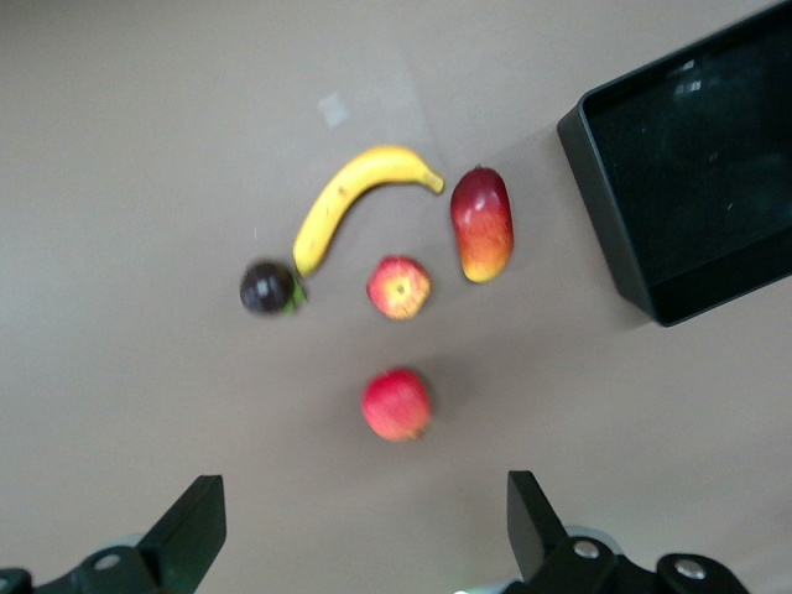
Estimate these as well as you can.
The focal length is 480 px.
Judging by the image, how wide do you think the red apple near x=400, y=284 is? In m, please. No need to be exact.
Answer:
0.06 m
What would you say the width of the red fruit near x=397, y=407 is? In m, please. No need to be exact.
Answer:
0.07 m
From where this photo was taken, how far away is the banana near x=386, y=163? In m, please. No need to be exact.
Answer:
0.50 m
